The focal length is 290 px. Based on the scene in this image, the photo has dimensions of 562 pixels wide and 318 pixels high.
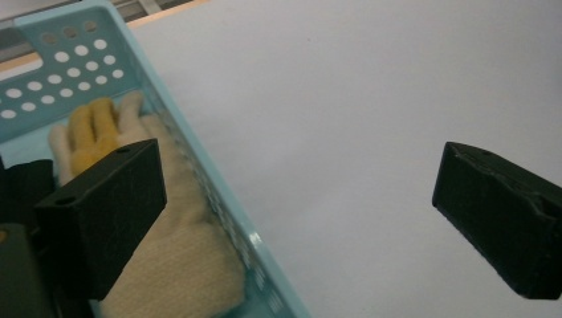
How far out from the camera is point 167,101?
17.1 cm

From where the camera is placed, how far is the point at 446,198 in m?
0.087

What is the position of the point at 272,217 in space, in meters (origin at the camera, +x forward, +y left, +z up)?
(0.223, 0.007, -0.045)

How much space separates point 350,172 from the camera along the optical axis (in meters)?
0.246

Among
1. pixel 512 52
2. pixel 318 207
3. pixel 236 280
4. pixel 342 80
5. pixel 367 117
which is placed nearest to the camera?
pixel 236 280

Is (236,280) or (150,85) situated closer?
(236,280)

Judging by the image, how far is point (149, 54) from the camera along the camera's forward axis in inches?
12.10

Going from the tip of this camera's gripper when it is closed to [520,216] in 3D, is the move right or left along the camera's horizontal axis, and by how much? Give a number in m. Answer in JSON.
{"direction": "right", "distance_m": 0.048}

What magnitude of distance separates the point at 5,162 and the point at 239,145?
0.189m

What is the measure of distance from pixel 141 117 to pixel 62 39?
86 millimetres

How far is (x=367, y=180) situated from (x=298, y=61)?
0.153 meters

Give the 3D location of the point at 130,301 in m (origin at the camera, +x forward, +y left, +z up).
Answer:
(0.152, 0.080, -0.076)

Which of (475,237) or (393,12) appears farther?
(393,12)

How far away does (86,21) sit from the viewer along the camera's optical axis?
8.68 inches

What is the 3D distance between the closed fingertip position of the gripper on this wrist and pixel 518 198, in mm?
67

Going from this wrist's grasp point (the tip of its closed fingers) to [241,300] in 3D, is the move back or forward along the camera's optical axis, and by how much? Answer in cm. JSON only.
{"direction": "forward", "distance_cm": 6.3}

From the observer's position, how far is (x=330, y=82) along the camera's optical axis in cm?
29.9

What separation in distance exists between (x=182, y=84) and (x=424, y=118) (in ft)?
0.797

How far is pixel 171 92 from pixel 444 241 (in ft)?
0.899

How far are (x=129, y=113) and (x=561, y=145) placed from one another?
15.22 inches

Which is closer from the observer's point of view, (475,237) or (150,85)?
(475,237)

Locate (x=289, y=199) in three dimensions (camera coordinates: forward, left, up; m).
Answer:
(0.231, -0.007, -0.032)

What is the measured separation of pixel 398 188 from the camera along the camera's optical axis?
9.49 inches

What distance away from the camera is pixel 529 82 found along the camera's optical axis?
0.314 m

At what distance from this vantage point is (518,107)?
0.964 ft

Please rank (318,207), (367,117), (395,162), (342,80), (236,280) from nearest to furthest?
(236,280) < (318,207) < (395,162) < (367,117) < (342,80)

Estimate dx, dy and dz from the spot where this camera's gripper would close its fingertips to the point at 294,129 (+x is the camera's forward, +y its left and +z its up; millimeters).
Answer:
(159, -8, 23)
